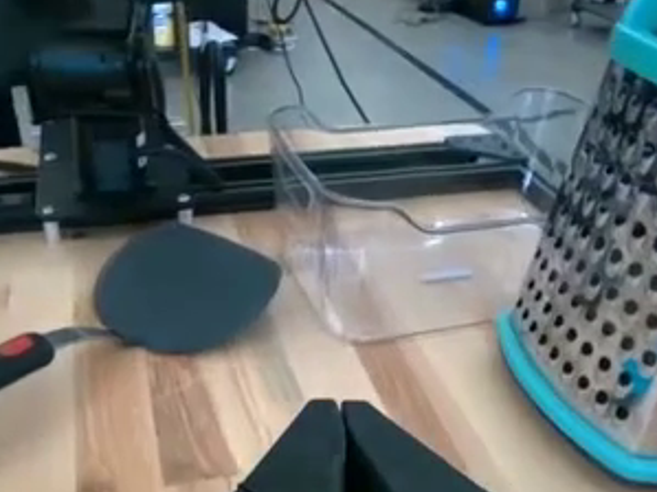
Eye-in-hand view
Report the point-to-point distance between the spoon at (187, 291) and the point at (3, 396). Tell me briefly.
approx 135 mm
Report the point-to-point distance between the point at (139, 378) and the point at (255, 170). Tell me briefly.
approx 281 mm
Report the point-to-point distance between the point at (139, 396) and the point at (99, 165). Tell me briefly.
approx 229 mm
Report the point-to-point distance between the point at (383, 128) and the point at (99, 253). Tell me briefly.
approx 357 mm
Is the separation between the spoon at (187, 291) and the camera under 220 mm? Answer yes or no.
no
